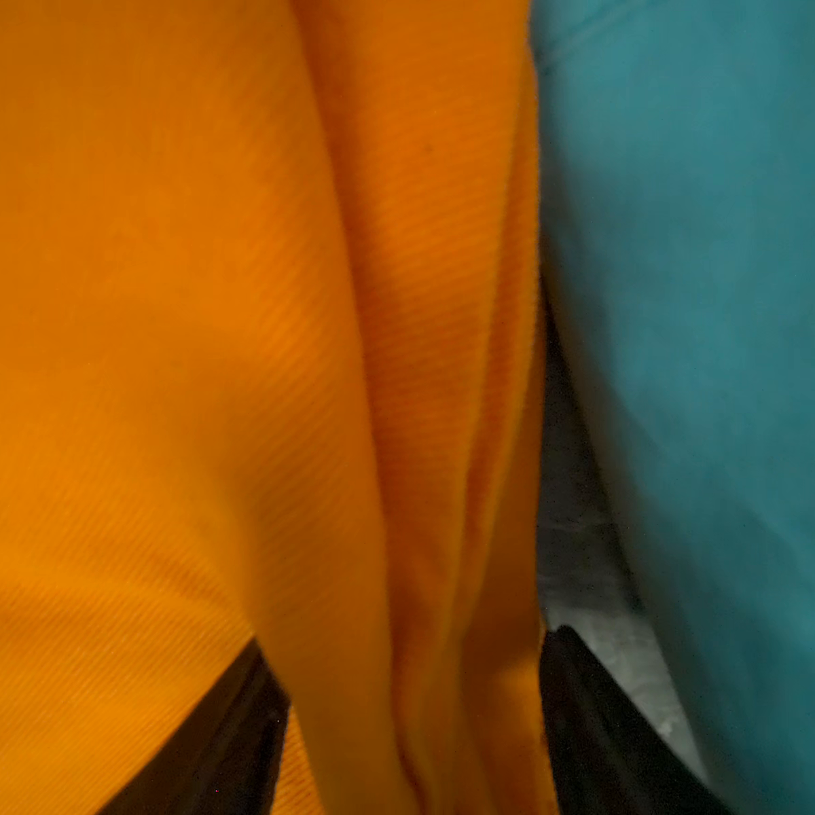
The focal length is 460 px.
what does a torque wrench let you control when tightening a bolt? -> it lets you control how much turning force you put on the bolt.
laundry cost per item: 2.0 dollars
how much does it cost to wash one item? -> it costs 2.0 dollars per item.
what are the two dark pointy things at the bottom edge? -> they look like the fingers of the gripper.
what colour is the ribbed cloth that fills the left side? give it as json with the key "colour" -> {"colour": "orange"}
Is the point near 813,351 sitting left or right of the fingertips? -> Right
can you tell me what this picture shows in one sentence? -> it's a close-up of folded orange fabric between two dark gripper fingers, with a teal fabric-like item on the right and a bit of grey surface showing in the gap.
